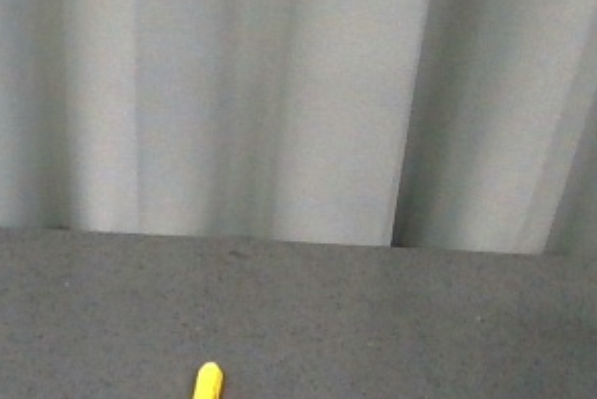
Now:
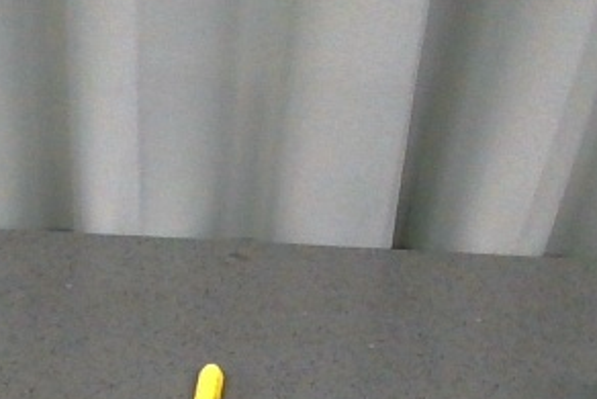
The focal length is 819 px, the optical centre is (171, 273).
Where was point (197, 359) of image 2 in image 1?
[196, 357]
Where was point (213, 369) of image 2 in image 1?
[212, 367]
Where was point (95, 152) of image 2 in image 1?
[93, 150]
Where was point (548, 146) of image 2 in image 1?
[548, 143]
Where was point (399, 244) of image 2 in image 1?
[398, 242]
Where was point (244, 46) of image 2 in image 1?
[242, 43]
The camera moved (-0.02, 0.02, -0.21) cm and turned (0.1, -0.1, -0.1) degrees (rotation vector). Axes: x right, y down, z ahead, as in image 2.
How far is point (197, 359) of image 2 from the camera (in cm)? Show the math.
Same point in image 1: (196, 357)
Lens distortion: small
Corrected for the turn = (196, 357) rotated by (-0.1, 0.1, 0.1) degrees = (197, 358)
Disparity in y = 358 - 359 = -1 px, too small to triangulate
Depth by eye ≈ 54.3 cm
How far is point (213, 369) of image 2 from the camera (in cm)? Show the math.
Same point in image 1: (212, 367)
Lens distortion: small
Corrected for the turn = (212, 367) rotated by (-0.1, 0.1, 0.1) degrees = (213, 369)
Disparity in x = 213 - 213 = 0 px, too small to triangulate
Depth by eye ≈ 51.5 cm
